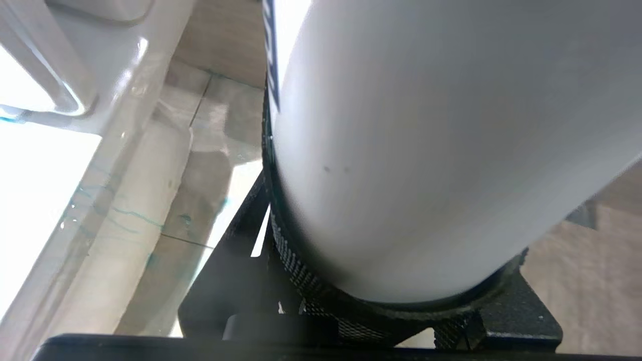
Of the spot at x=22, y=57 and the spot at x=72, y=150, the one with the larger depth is the spot at x=72, y=150.
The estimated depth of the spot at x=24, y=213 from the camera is 200 mm.
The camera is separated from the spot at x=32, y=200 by 203 mm.
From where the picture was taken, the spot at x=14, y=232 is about 196 mm away.
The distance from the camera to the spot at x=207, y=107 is 743 mm.
